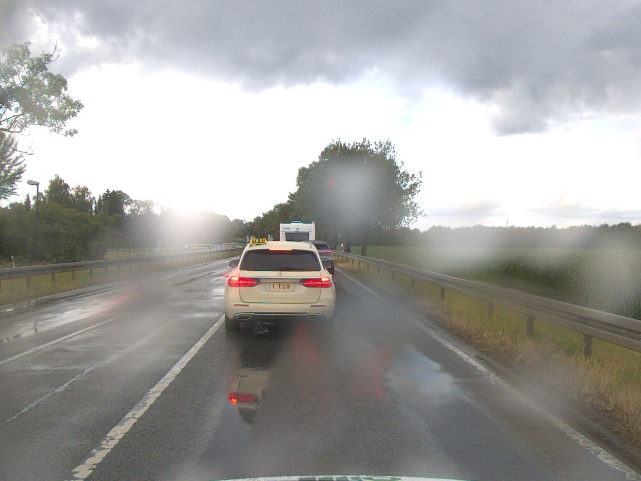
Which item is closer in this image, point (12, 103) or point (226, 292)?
point (226, 292)

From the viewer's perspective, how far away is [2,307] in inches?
629

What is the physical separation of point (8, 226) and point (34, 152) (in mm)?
27945

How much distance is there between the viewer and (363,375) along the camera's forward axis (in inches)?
295

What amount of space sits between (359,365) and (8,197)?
6072 centimetres

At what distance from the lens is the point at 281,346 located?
1040 centimetres

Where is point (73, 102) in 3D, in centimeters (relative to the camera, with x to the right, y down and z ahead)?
(-1037, -553, 2705)

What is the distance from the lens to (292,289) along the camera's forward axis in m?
9.91

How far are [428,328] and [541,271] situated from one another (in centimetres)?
1942

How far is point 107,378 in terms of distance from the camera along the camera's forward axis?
7.26m

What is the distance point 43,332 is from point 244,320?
11.8 ft

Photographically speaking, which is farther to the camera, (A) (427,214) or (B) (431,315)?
(A) (427,214)

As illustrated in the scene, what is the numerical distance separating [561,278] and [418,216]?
35747 mm

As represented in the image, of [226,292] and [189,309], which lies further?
[189,309]

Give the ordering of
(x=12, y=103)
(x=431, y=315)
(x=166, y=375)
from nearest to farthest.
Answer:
(x=166, y=375), (x=431, y=315), (x=12, y=103)

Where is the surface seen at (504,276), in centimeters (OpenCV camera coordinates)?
(989, 184, 3482)

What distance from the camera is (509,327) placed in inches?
415

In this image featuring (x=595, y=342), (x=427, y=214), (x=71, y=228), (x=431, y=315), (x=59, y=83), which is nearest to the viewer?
(x=595, y=342)

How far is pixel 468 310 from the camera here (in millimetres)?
12651

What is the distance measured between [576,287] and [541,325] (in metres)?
16.8

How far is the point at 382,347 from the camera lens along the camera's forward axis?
965 cm

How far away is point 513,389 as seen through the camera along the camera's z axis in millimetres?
6730

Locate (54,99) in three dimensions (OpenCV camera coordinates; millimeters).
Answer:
(-10132, -5109, 24543)
